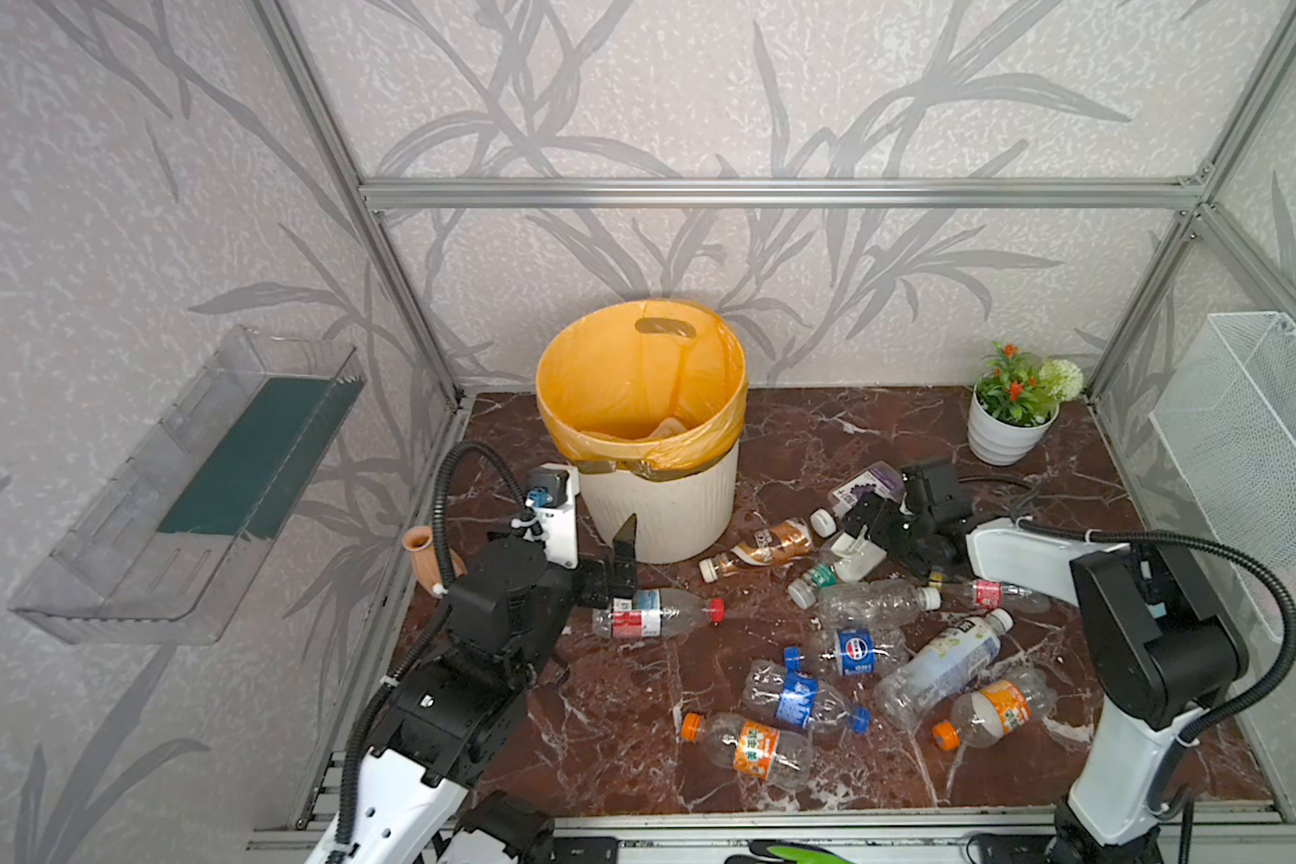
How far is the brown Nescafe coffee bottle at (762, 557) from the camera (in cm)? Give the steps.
Edge pixels: (714, 581), (810, 533)
Real size ≈ 15.3 cm
Size in pixels = √((810 - 714)² + (581 - 533)²) = 107 px
Focal length ≈ 680 px
Distance = focal length × real size / size in pixels = 680 × 15.3 / 107 = 97.2 cm
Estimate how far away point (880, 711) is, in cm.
85.8
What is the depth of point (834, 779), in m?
0.819
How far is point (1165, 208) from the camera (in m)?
0.997
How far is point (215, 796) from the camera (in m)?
0.731
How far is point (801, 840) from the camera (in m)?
0.786
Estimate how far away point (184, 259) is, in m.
0.691
